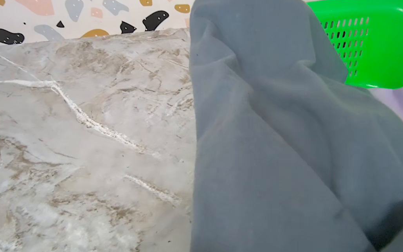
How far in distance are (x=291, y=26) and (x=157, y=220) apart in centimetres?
20.9

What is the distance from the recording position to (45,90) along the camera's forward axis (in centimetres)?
38.6

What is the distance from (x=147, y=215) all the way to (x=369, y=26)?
12.26 inches

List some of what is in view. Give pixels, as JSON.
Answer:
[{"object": "crumpled slate blue-grey t-shirt", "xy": [280, 120]}]

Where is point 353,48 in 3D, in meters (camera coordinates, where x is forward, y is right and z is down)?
(0.314, 0.186, -0.088)

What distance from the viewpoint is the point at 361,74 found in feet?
1.083

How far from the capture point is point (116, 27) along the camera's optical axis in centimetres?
49.3

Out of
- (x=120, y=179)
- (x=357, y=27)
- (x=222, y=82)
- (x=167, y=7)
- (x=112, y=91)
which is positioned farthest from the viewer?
(x=167, y=7)

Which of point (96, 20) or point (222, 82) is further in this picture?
point (96, 20)

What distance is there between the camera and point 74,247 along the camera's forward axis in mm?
235

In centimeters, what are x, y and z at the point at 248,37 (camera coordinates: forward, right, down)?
(23.9, 4.3, -7.3)

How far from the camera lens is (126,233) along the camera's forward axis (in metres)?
0.239

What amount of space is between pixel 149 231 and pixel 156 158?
7.8 centimetres

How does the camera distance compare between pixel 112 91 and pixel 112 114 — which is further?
pixel 112 91

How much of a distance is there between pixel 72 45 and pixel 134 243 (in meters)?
0.347

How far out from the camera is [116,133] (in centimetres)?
32.2

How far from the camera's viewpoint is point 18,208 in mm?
266

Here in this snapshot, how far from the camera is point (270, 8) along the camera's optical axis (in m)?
0.249
